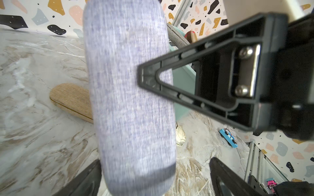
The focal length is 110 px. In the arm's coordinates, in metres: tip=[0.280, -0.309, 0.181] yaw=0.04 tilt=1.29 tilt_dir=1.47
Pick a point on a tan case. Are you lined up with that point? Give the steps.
Tan case: pixel (71, 100)
Spot straight below the gripper: (155, 164)
Gap right in the picture: about -0.133 m
Gap up in the picture: about 0.136 m
Picture right, in the arm's axes = (cos(yaw), sin(yaw)) = (cos(0.04), sin(0.04)) = (0.999, 0.040)
Picture up, in the arm's axes = (-sin(yaw), cos(yaw)) = (-0.040, 0.999)
Move = gap right * picture right + gap up * picture up = -0.133 * (0.999, 0.040) + 0.136 * (-0.040, 0.999) = (-0.138, 0.131) m
Target = tip + move = (0.280, -0.309) + (-0.138, 0.131) = (0.142, -0.178) m
Length of the move = sqrt((-0.138)^2 + 0.131^2) = 0.190 m
Lined up (within 0.02 m)? 0.190 >= 0.02, so no
